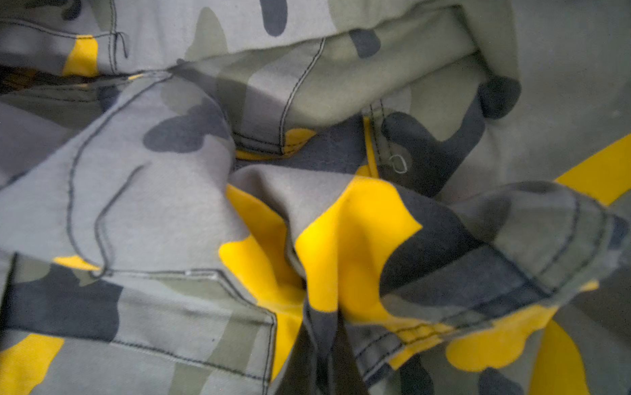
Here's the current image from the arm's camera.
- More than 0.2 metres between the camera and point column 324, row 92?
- nope
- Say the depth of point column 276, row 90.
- approx. 0.114 metres
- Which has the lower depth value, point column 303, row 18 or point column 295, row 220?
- point column 295, row 220
